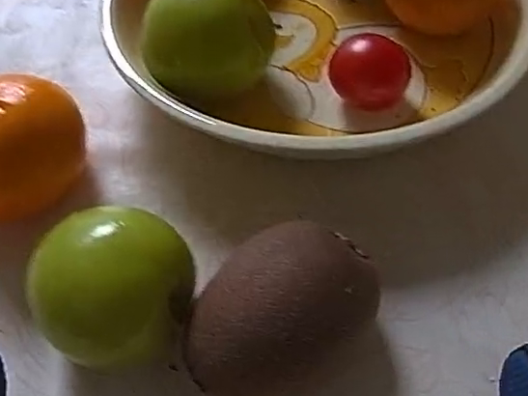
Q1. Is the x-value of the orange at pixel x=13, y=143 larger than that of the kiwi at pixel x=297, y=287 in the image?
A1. no

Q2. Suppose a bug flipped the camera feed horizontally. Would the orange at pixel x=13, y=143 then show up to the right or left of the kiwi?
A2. right

